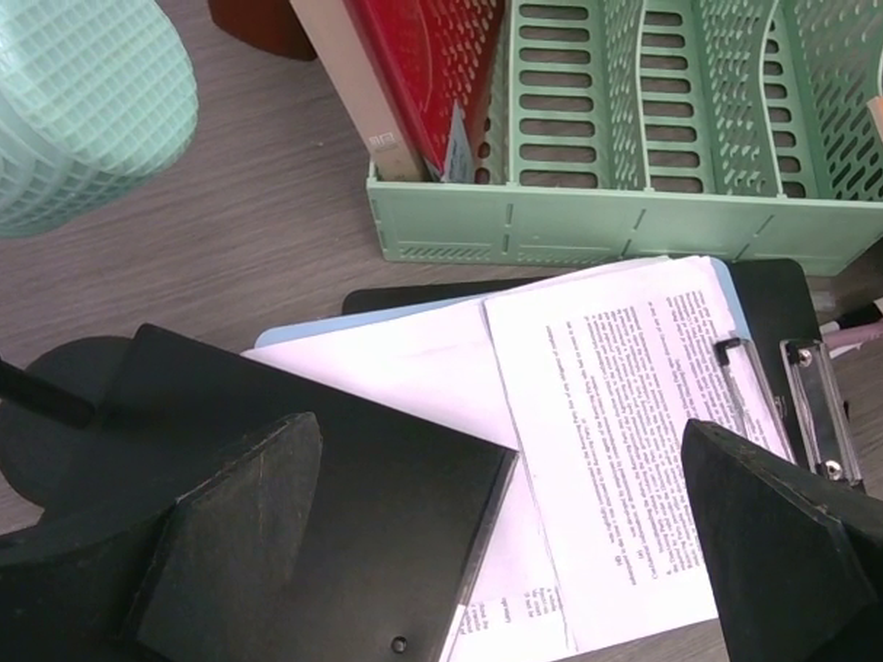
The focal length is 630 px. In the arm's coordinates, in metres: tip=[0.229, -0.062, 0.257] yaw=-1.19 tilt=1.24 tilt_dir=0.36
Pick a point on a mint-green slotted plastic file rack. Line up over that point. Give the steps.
Mint-green slotted plastic file rack: pixel (682, 137)
Going straight down, the gripper lands at: (482, 521)
Error right in the image ≈ 0.154 m
Error up in the image ≈ 0.294 m
Image right, in the arm's axes = (cos(yaw), sin(yaw)) = (cos(-1.19), sin(-1.19)) = (0.372, -0.928)
Image up, in the arm's axes = (-sin(yaw), cos(yaw)) = (0.928, 0.372)
Move = error right · image right + error up · image up = 0.154 · (0.372, -0.928) + 0.294 · (0.928, 0.372) = (0.330, -0.034) m
Target = tip + move = (0.229, -0.062) + (0.330, -0.034) = (0.559, -0.096) m
Length of the move = √(0.330² + (-0.034)²) = 0.332 m
Lined up already (within 0.02 m)? 0.332 ≥ 0.02, so no
